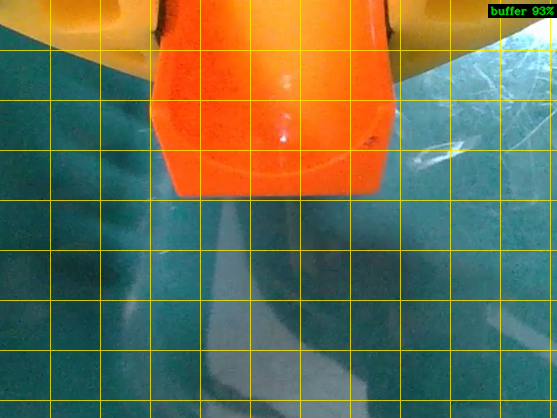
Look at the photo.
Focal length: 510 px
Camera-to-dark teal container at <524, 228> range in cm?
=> 11.5
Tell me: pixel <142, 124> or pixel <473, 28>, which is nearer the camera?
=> pixel <473, 28>
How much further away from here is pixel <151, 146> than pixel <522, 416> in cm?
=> 4.0
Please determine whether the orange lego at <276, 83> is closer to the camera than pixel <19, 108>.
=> yes
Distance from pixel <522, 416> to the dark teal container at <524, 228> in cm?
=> 4.1
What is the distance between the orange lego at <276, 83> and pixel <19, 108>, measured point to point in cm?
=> 6.3
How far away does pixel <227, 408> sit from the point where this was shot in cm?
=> 11.8
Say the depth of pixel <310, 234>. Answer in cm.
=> 12.9
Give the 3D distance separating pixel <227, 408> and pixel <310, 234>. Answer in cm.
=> 4.7
